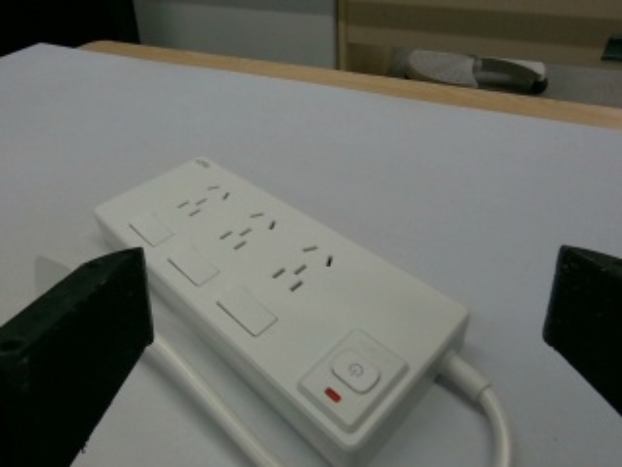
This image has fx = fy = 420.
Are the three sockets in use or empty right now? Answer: All empty
how much further back is the surface at column 376, row 49 compared to the surface at column 354, row 310
I need it in meters. Round it. Answer: ~1.42 m
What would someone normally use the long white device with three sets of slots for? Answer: It is used to power several electrical devices from one wall outlet.
How far back from the power button near column 350, row 372 is the surface at column 201, row 333 along the optical axis (meters)? Round it. Answer: ~0.04 m
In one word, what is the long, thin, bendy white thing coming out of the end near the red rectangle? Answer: Cable
